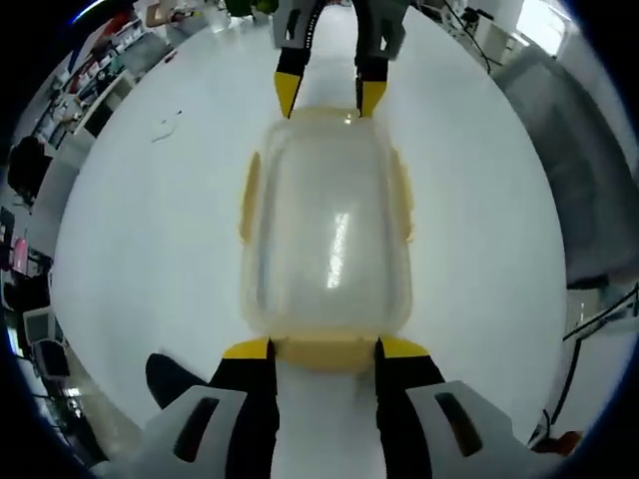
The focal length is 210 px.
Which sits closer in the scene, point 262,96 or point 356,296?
point 356,296

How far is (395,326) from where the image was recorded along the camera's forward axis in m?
0.143

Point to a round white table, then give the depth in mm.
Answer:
[150, 249], 178 mm

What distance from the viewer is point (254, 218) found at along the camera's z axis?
0.172 meters

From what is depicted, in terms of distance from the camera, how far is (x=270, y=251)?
161 millimetres

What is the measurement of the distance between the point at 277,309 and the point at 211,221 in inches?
4.15

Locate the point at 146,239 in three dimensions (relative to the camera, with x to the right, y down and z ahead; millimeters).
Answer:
(-209, -1, 182)

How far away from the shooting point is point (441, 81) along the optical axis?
0.226m

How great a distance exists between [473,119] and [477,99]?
7.6 centimetres

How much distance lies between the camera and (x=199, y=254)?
171 mm

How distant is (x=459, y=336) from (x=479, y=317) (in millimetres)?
26

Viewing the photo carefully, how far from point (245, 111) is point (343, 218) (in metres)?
0.198

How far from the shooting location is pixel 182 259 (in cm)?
17.1

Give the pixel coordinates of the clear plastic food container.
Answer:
[326,239]

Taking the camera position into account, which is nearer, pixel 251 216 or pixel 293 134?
pixel 251 216

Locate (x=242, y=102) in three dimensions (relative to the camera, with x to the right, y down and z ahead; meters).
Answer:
(-0.114, -0.190, 0.230)

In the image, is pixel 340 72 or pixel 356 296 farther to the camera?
pixel 340 72

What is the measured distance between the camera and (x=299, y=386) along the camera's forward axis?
5.34 inches

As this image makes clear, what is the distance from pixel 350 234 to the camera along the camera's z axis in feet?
0.529
